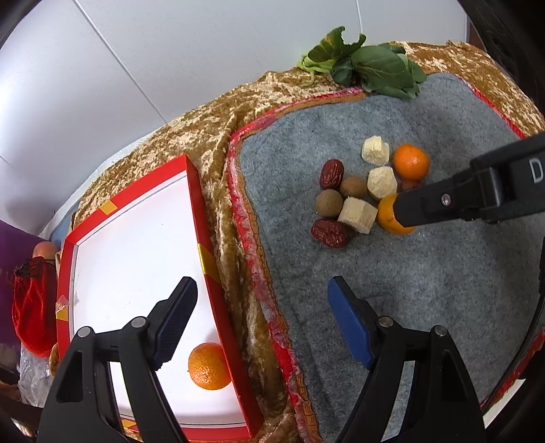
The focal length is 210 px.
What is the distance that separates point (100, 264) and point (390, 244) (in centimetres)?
31.4

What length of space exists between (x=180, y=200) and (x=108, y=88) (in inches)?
9.85

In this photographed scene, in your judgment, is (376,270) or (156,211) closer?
(376,270)

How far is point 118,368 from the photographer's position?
0.139 m

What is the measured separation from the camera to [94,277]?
0.664 ft

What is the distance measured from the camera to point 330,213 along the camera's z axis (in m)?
0.152

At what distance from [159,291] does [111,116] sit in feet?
1.025

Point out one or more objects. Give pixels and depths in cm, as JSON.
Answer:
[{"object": "red-rimmed white tray", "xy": [204, 232], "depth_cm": 17.0}, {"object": "gold crushed-velvet cloth", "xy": [191, 136], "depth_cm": 25.6}]

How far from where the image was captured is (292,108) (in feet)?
0.678

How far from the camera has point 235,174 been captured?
19.2 centimetres

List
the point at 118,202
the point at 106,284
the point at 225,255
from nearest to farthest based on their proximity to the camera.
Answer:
the point at 225,255 < the point at 106,284 < the point at 118,202

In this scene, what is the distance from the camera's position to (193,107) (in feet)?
1.007

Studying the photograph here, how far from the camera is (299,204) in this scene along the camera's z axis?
0.173 m

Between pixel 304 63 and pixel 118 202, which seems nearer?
pixel 118 202

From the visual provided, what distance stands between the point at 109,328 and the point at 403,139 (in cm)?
37.0

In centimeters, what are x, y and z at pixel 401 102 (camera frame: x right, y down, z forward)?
(15.6, -13.6, 16.9)

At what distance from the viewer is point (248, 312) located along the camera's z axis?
14.4 centimetres

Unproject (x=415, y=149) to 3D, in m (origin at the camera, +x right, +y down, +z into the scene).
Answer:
(0.131, -0.064, 0.138)
